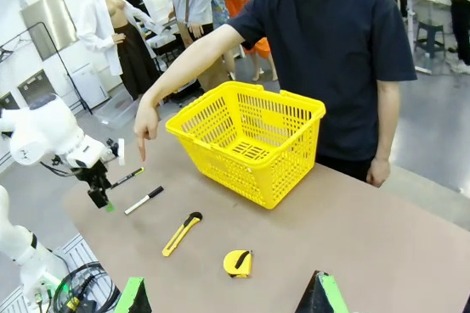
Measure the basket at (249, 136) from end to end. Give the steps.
Actual size ≈ 37.0 cm
Edge pixels: (195, 101), (313, 166)
Size in pixels = √((313 − 195)² + (166 − 101)²) = 135 px
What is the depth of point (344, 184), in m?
0.740
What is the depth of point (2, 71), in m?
3.065
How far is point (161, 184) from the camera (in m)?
0.931
